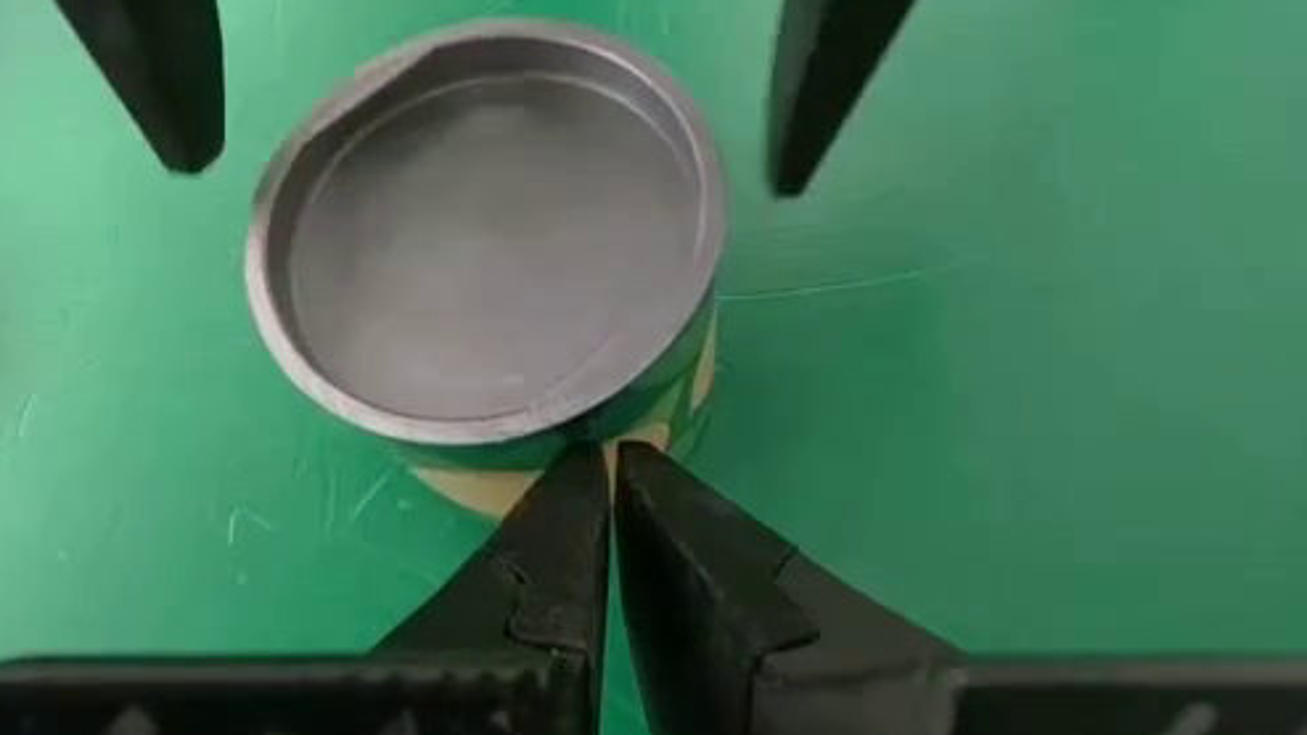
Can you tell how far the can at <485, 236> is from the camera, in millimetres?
110 mm.
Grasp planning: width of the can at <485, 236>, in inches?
2 in.
